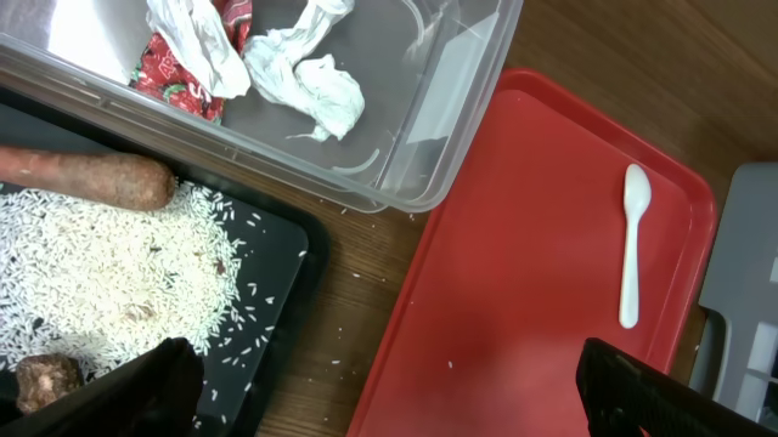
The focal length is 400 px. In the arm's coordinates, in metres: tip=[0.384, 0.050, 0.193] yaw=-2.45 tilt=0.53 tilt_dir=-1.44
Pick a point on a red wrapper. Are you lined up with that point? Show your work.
Red wrapper: at (170, 73)
Going straight down, the gripper lands at: (307, 261)
Gap right in the picture ≈ -0.087 m
Gap up in the picture ≈ 0.123 m
Picture right, in the arm's axes = (cos(yaw), sin(yaw)) = (cos(-2.45), sin(-2.45)) = (-0.770, -0.638)
Picture up, in the arm's axes = (-sin(yaw), cos(yaw)) = (0.638, -0.770)
Move = gap right × picture right + gap up × picture up = -0.087 × (-0.770, -0.638) + 0.123 × (0.638, -0.770) = (0.145, -0.039) m
Target = tip + move = (0.384, 0.050) + (0.145, -0.039) = (0.529, 0.011) m
Distance to move = √(0.145² + (-0.039)²) = 0.150 m
Lined up (within 0.02 m)? 0.150 ≥ 0.02, so no
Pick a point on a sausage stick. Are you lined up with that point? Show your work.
Sausage stick: at (85, 182)
Going straight down, the gripper lands at: (307, 261)
Gap right in the picture ≈ -0.128 m
Gap up in the picture ≈ 0.051 m
Picture right, in the arm's axes = (cos(yaw), sin(yaw)) = (cos(-2.45), sin(-2.45)) = (-0.770, -0.638)
Picture up, in the arm's axes = (-sin(yaw), cos(yaw)) = (0.638, -0.770)
Move = gap right × picture right + gap up × picture up = -0.128 × (-0.770, -0.638) + 0.051 × (0.638, -0.770) = (0.131, 0.042) m
Target = tip + move = (0.384, 0.050) + (0.131, 0.042) = (0.515, 0.092) m
Distance to move = √(0.131² + 0.042²) = 0.138 m
Lined up (within 0.02 m)? 0.138 ≥ 0.02, so no
